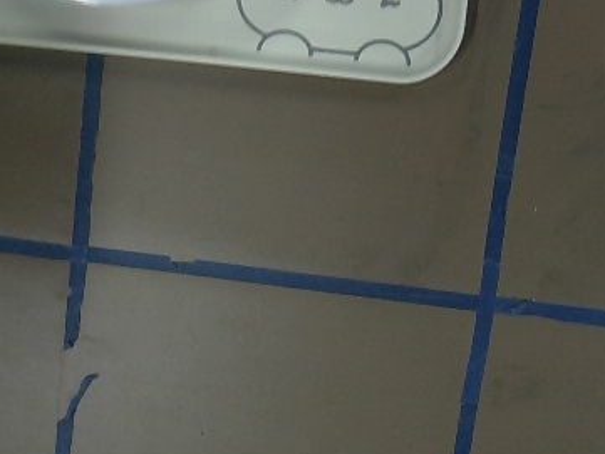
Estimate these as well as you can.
The estimated depth of the surface at column 148, row 377 from the camera is 48 cm.
Taking depth into account, the surface at column 15, row 61 and the surface at column 148, row 377 are 20 cm apart.
The distance from the camera to the surface at column 143, row 374 is 47 cm.
distance from the surface at column 165, row 404 to the surface at column 538, row 171 is roughly 26 cm
The range from the camera to the surface at column 387, row 309 is 46 cm.
In this image, the depth of the surface at column 165, row 404 is roughly 48 cm.
The surface at column 15, row 61 has a depth from the camera of 46 cm.
